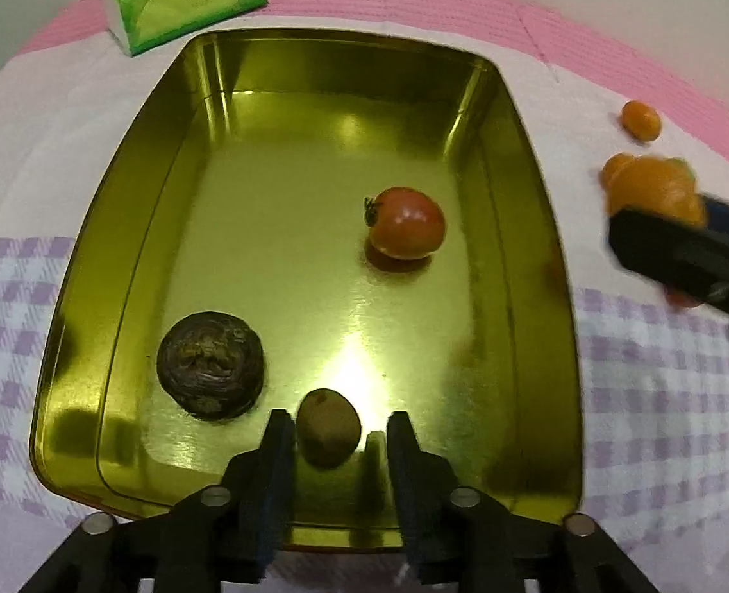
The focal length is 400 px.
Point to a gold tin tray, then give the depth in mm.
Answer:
(560, 269), 132 mm

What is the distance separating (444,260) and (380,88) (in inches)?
4.67

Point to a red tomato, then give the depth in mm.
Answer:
[407,223], 158 mm

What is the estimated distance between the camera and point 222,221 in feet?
0.574

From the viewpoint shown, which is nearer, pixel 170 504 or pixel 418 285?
pixel 170 504

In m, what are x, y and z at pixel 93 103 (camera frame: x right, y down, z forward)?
(-0.189, -0.143, 0.208)

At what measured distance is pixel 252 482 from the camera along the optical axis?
7.9 centimetres

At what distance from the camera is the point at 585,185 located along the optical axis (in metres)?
0.224

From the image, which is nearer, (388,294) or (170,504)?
(170,504)

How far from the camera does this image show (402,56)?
0.195m

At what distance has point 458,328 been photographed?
0.167m

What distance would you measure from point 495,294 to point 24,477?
0.235 metres

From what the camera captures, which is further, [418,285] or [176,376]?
[418,285]

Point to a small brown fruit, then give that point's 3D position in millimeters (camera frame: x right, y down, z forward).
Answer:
[329,427], at (-11, 42, 121)

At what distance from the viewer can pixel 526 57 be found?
291mm

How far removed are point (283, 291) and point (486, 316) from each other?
9.0cm

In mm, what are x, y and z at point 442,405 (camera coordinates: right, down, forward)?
(32, 43, 152)

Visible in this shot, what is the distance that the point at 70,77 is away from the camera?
0.223m

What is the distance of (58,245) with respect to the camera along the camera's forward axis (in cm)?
15.9

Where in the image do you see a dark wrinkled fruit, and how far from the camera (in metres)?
(210, 366), 0.123 metres

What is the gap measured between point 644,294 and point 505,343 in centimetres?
11.2
